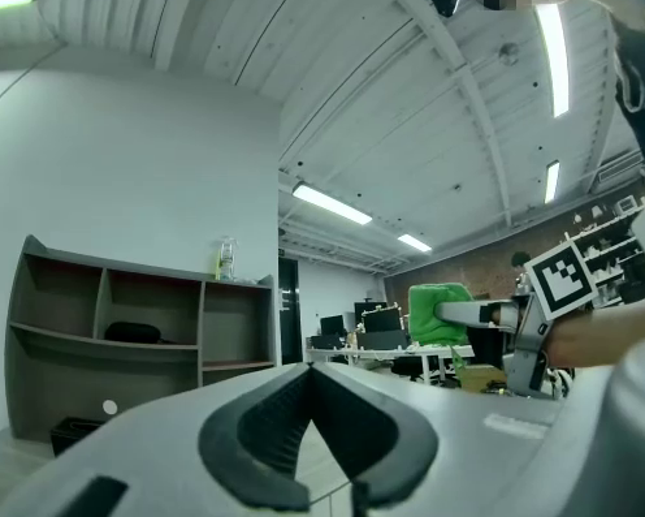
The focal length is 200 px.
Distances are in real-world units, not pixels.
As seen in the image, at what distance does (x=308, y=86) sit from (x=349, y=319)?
15.110ft

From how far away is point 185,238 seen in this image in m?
0.69

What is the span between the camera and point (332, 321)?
3499 mm

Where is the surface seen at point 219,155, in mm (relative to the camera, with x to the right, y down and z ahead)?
(-553, -574, 927)

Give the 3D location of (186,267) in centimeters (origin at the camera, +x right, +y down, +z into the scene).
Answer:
(-52.4, 3.1, 65.5)

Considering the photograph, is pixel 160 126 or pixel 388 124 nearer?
pixel 160 126

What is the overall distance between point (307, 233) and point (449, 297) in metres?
3.27

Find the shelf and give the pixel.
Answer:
(117,348)

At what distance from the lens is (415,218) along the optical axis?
11.520 ft

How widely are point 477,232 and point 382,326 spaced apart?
12.197 feet

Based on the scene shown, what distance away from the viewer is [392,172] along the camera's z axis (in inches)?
95.48

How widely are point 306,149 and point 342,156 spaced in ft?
1.41

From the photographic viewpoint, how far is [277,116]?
141.7 centimetres

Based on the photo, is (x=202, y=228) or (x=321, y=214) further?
(x=321, y=214)

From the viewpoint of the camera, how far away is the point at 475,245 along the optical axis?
169.35 inches

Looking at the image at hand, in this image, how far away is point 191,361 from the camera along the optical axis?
1.828 ft

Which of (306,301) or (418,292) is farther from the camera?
(306,301)

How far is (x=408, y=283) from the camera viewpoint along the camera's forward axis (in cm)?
538.8
